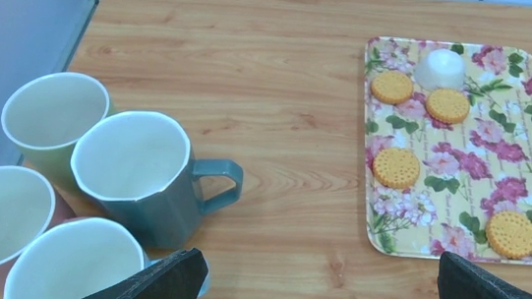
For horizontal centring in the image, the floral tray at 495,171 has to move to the left.
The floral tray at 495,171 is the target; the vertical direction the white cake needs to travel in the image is down.
